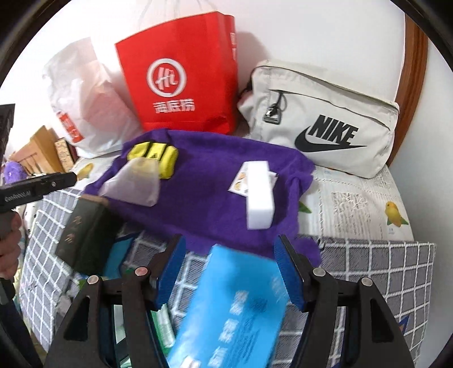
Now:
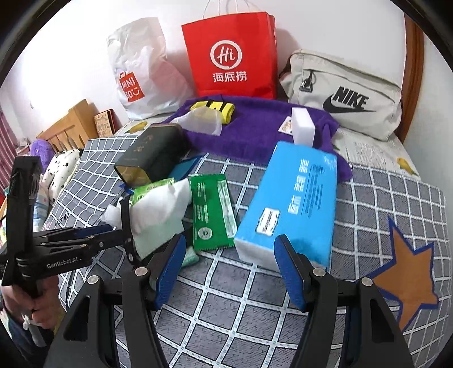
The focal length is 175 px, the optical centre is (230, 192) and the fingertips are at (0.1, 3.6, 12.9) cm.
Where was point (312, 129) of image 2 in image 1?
[268, 210]
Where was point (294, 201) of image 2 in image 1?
[218, 352]
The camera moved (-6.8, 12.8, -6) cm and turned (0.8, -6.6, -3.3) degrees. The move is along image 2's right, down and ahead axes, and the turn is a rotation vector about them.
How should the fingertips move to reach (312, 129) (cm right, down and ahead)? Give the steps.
Same point in image 1: (268, 210)
Lens distortion: too large to triangulate
Estimated depth ~ 24.5 cm
Right of the camera ~ 13.2 cm
Down from the camera ~ -10.2 cm
From the fingertips = (right, down, depth) - fingertips = (13.2, -10.2, 24.5) - (0.1, 3.6, 12.9) = (13.1, -13.8, 11.6) cm
Is that point where the fingertips would close? no
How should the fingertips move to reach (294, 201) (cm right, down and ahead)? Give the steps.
Same point in image 1: (218, 352)
Lens distortion: too large to triangulate
Estimated depth ~ 15.9 cm
Right of the camera ~ 6.1 cm
Down from the camera ~ 0.8 cm
From the fingertips = (right, down, depth) - fingertips = (6.1, 0.8, 15.9) - (0.1, 3.6, 12.9) = (6.0, -2.8, 3.0) cm
Is that point where the fingertips would close? no
